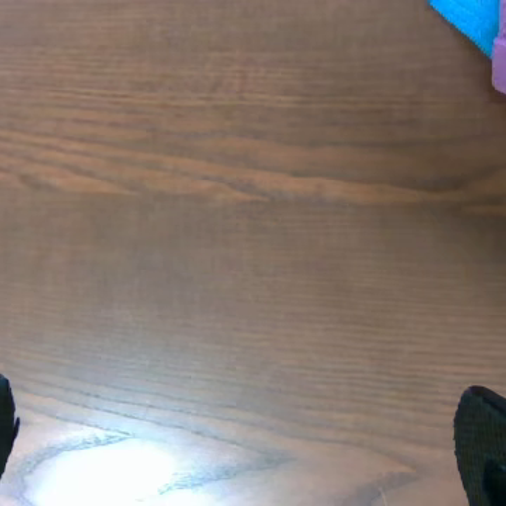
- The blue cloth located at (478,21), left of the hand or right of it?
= right
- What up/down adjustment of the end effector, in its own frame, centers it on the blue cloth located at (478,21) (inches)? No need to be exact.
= up: 3
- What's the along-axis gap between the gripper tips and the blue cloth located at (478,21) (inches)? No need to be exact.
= 12
